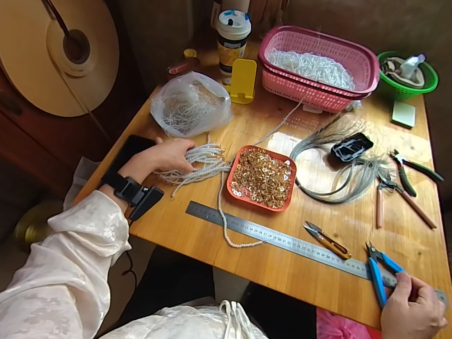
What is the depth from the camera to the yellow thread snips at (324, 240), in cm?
43.5
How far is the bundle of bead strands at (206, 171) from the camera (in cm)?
48.0
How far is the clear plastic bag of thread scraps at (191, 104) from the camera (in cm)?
49.8
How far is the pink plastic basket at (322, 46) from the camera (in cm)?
61.1
